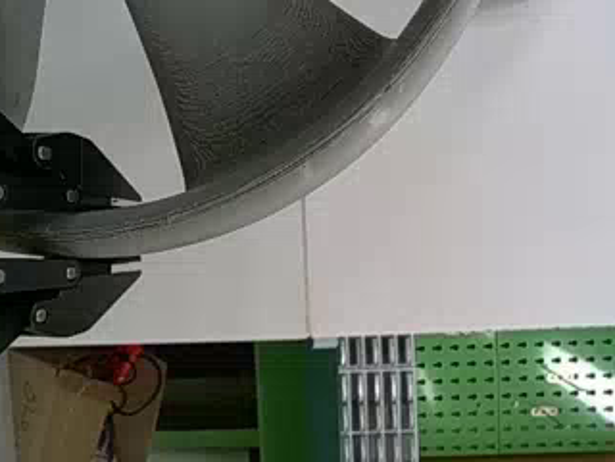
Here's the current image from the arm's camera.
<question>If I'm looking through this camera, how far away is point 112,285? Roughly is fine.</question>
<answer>About 5 in.</answer>
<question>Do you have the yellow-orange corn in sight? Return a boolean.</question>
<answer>False</answer>
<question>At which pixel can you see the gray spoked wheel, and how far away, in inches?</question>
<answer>254,106, 6 in</answer>
